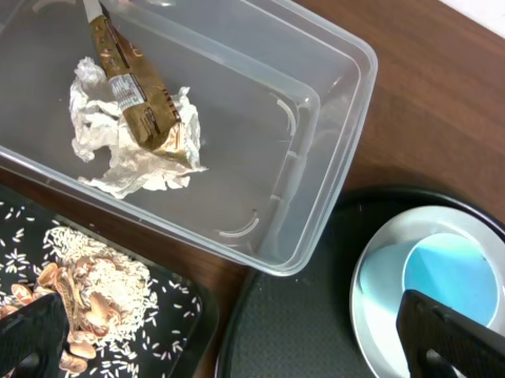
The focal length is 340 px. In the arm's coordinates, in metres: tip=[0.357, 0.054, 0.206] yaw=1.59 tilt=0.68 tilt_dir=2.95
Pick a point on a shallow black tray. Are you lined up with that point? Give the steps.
Shallow black tray: pixel (289, 340)
Spot straight below the gripper: (193, 276)
Offset right in the picture ≈ 0.088 m
Offset up in the picture ≈ -0.056 m
Picture right, in the arm's axes = (cos(yaw), sin(yaw)) = (cos(1.59), sin(1.59)) = (-0.019, 1.000)
Picture up, in the arm's axes = (-sin(yaw), cos(yaw)) = (-1.000, -0.019)
Move = offset right × picture right + offset up × picture up = 0.088 × (-0.019, 1.000) + (-0.056) × (-1.000, -0.019) = (0.054, 0.089) m
New position = tip + move = (0.357, 0.054) + (0.054, 0.089) = (0.411, 0.143) m
Distance to move = √(0.054² + 0.089²) = 0.104 m
Lined up (within 0.02 m)? 0.104 ≥ 0.02, so no
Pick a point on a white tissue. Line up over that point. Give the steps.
White tissue: pixel (142, 169)
Spot straight below the gripper: (193, 276)
Offset right in the picture ≈ -0.045 m
Offset up in the picture ≈ 0.082 m
Picture right, in the arm's axes = (cos(yaw), sin(yaw)) = (cos(1.59), sin(1.59)) = (-0.019, 1.000)
Picture up, in the arm's axes = (-sin(yaw), cos(yaw)) = (-1.000, -0.019)
Move = offset right × picture right + offset up × picture up = -0.045 × (-0.019, 1.000) + 0.082 × (-1.000, -0.019) = (-0.081, -0.047) m
New position = tip + move = (0.357, 0.054) + (-0.081, -0.047) = (0.276, 0.007) m
Distance to move = √((-0.081)² + (-0.047)²) = 0.094 m
Lined up to begin with (within 0.02 m)? 0.094 ≥ 0.02, so no
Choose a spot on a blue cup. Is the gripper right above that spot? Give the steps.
Blue cup: pixel (437, 264)
Spot straight below the gripper: (193, 276)
Offset right in the picture ≈ 0.200 m
Offset up in the picture ≈ 0.013 m
Picture right, in the arm's axes = (cos(yaw), sin(yaw)) = (cos(1.59), sin(1.59)) = (-0.019, 1.000)
Picture up, in the arm's axes = (-sin(yaw), cos(yaw)) = (-1.000, -0.019)
Move = offset right × picture right + offset up × picture up = 0.200 × (-0.019, 1.000) + 0.013 × (-1.000, -0.019) = (-0.017, 0.200) m
New position = tip + move = (0.357, 0.054) + (-0.017, 0.200) = (0.340, 0.254) m
Distance to move = √((-0.017)² + 0.200²) = 0.201 m
Lined up (within 0.02 m)? 0.201 ≥ 0.02, so no
